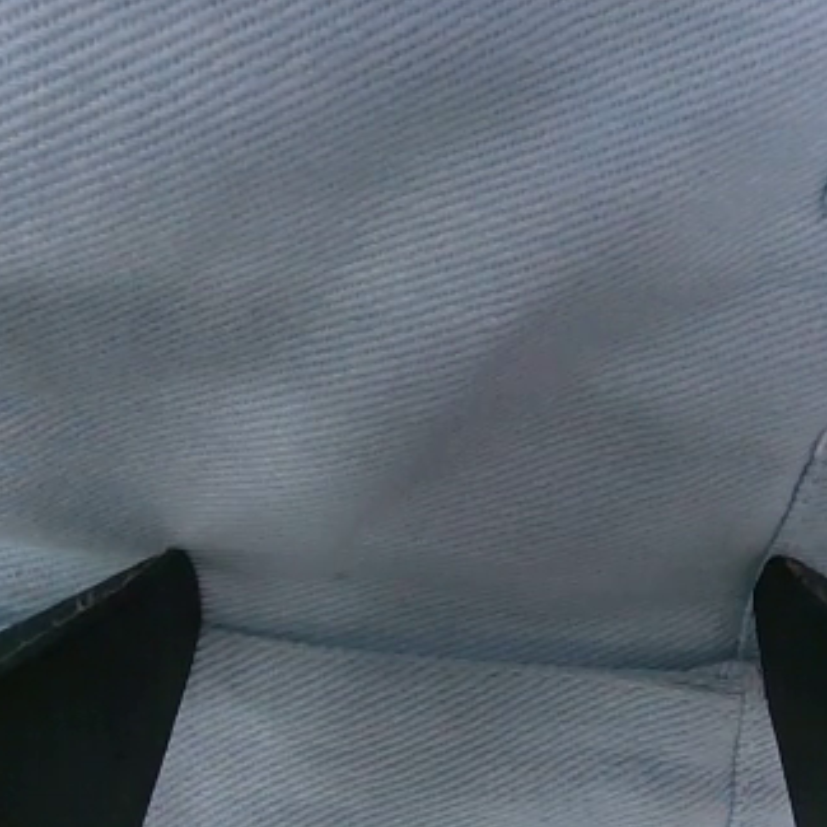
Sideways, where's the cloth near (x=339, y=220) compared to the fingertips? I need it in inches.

0.6 inches left

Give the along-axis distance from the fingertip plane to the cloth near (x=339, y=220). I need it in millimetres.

15 millimetres

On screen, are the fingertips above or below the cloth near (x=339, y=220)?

below

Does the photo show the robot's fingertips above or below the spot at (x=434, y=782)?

above

